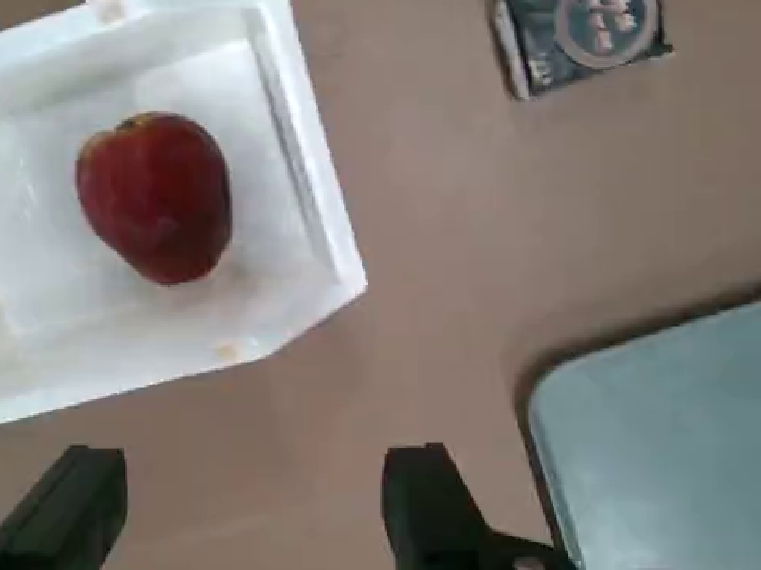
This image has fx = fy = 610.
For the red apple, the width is 0.072 m.
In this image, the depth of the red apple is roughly 0.277 m.
